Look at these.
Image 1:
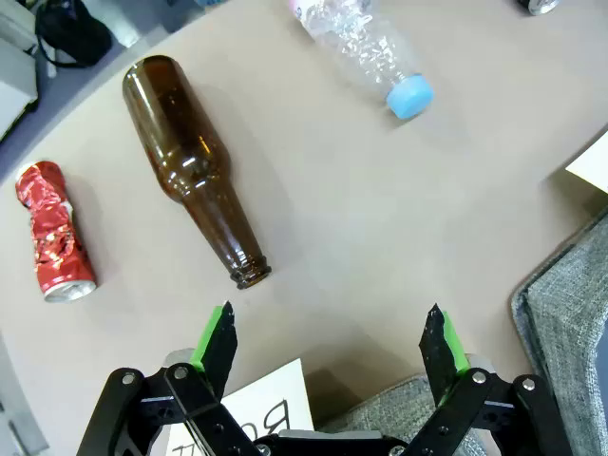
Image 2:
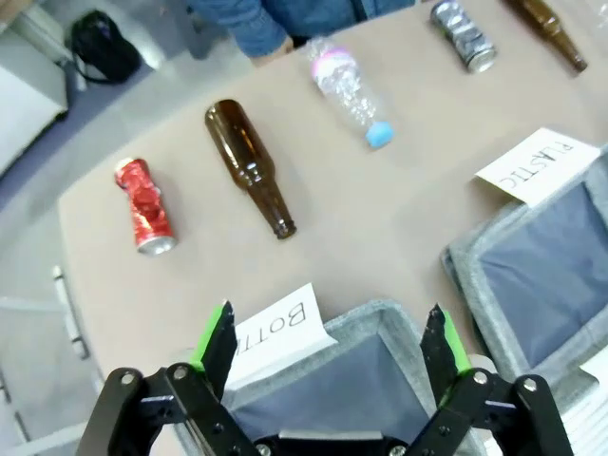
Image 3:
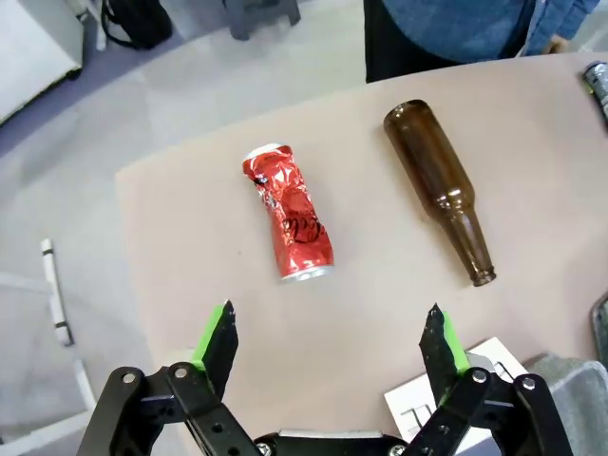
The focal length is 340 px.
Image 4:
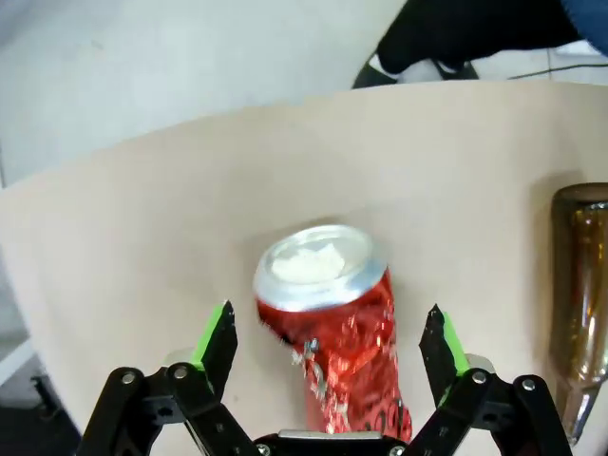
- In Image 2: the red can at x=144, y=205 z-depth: 0.420 metres
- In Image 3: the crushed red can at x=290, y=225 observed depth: 0.307 metres
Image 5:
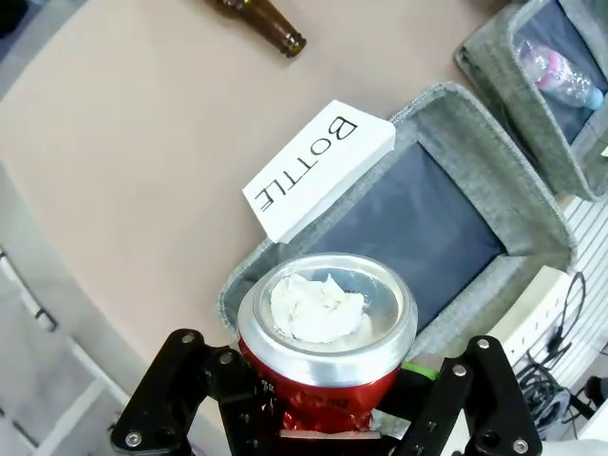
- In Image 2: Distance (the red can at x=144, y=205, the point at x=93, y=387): 1.546 metres
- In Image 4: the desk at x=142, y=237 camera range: 0.157 metres
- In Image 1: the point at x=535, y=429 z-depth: 0.066 metres
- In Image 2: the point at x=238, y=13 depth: 0.457 metres
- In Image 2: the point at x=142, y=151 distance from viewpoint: 0.484 metres
